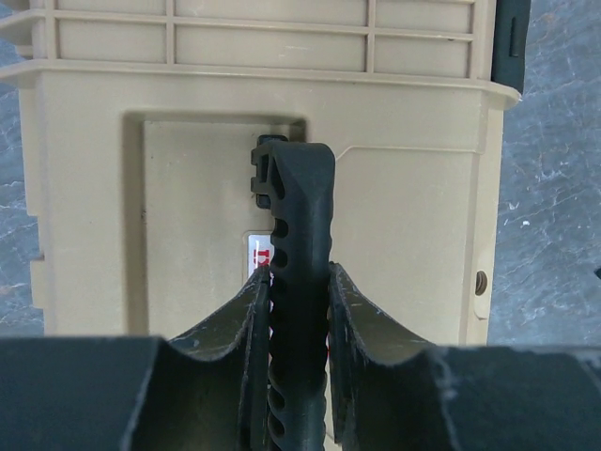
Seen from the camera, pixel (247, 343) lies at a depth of 0.08 m.
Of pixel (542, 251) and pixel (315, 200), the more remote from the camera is pixel (542, 251).
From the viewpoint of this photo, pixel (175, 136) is 0.17 m away.
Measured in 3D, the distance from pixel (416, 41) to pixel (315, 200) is 0.10 m.
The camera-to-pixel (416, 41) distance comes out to 0.16 m.
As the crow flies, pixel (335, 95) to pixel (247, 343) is 0.12 m.
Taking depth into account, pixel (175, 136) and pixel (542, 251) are 0.41 m apart.
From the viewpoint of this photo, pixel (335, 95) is 0.16 m away.
